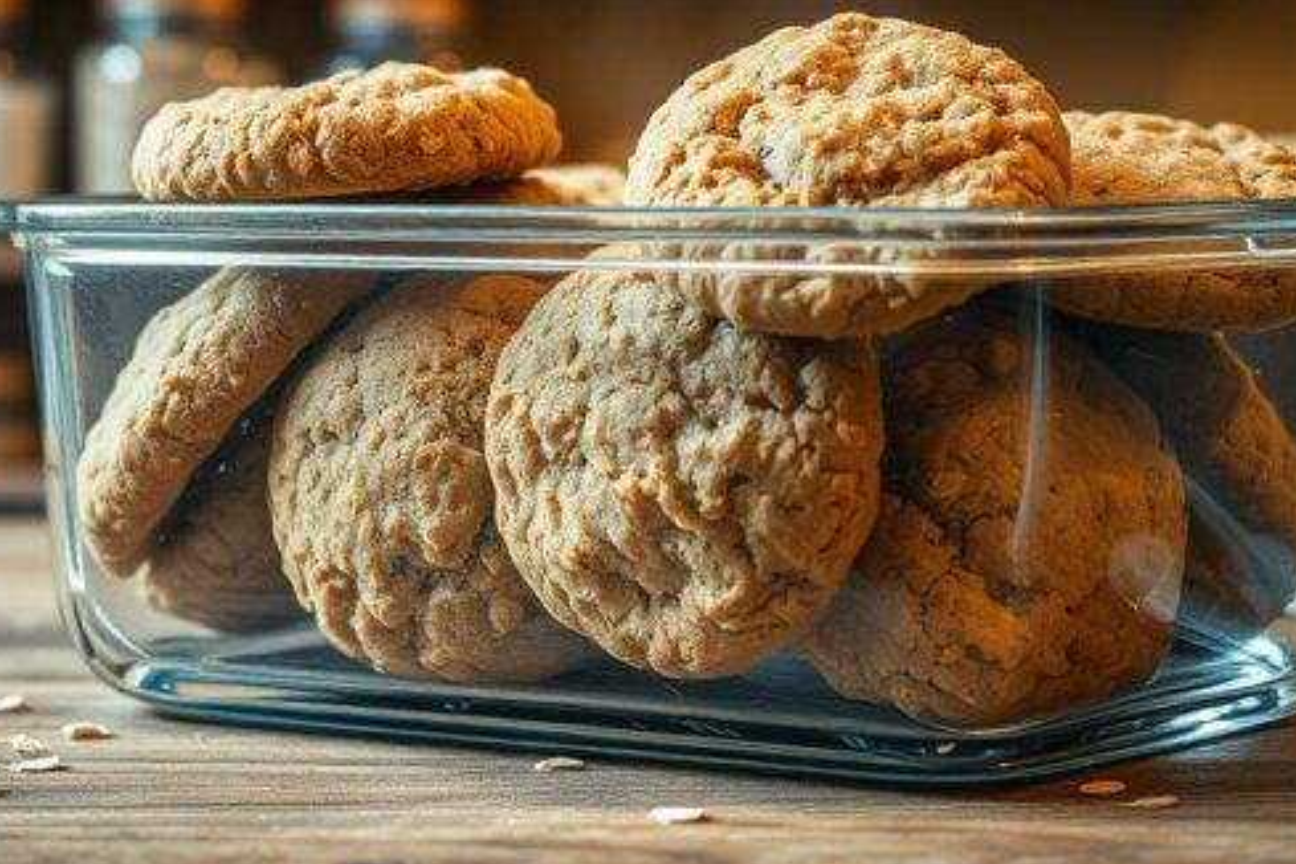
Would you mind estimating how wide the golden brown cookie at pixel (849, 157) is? My estimate is 7.2 cm.
